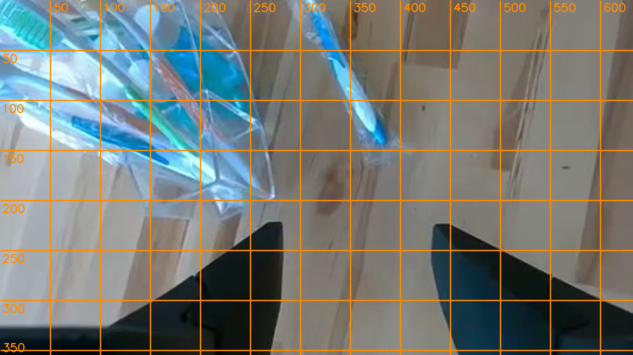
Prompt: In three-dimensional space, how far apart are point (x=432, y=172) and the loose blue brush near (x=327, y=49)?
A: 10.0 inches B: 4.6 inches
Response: B: 4.6 inches

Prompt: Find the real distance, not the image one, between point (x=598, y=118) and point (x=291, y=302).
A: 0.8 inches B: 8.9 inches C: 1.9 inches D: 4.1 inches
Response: B: 8.9 inches

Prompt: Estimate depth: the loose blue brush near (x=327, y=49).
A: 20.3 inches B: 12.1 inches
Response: B: 12.1 inches

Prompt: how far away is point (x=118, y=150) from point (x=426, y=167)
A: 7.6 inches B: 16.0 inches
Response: A: 7.6 inches

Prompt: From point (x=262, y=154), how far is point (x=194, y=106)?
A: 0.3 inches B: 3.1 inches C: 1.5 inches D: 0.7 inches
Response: B: 3.1 inches

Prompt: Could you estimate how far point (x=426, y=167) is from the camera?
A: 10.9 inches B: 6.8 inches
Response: A: 10.9 inches

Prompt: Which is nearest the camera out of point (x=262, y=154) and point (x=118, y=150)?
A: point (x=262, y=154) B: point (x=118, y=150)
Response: B: point (x=118, y=150)

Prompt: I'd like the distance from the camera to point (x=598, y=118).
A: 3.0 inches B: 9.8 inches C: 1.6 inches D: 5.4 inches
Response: B: 9.8 inches

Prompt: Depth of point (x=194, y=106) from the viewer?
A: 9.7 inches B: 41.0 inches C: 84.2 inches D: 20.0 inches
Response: A: 9.7 inches

